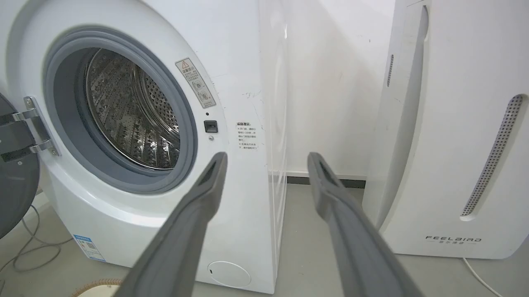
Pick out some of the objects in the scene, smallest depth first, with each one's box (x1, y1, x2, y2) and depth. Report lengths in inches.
- white air purifier: [362, 0, 529, 259], 17.8 in
- white washing machine: [0, 0, 287, 293], 27.5 in

